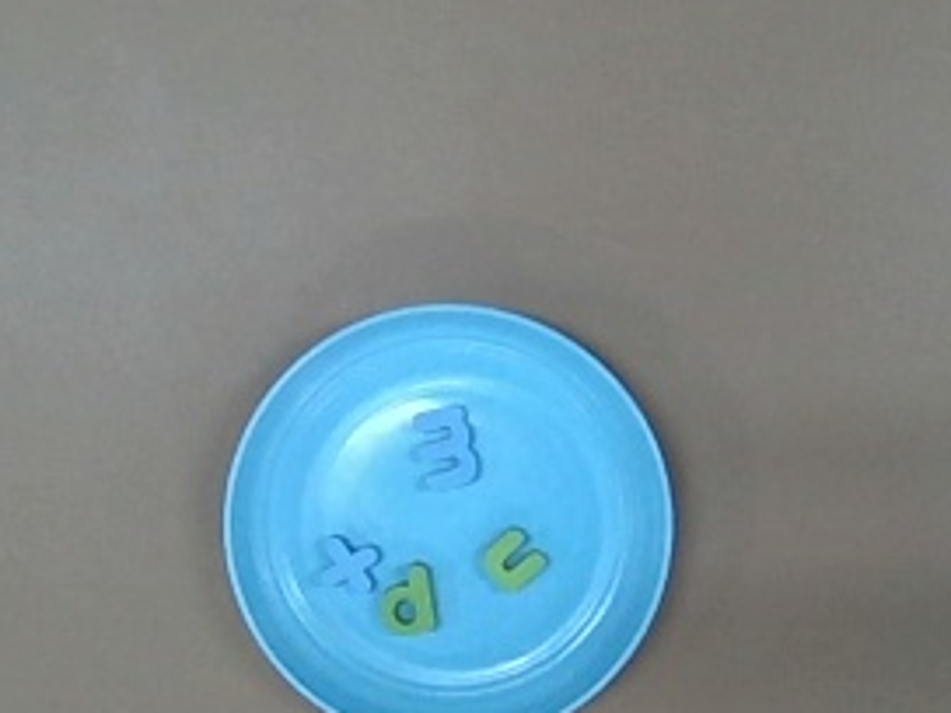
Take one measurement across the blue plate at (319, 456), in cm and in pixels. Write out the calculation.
Actual span ≈ 20.2 cm
Edge pixels: (225, 526), (676, 526)
Span in pixels = 676 − 225 = 451 px
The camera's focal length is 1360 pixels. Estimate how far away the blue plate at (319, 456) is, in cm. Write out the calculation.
Depth = focal length × actual span / span in pixels = 1360 × 20.2 / 451 = 60.9 cm
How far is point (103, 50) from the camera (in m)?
0.61
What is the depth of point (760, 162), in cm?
61.9
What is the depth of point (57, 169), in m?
0.62
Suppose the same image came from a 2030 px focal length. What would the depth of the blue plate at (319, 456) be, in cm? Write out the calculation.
Depth = focal length × actual span / span in pixels = 2030 × 20.2 / 451 = 90.9 cm
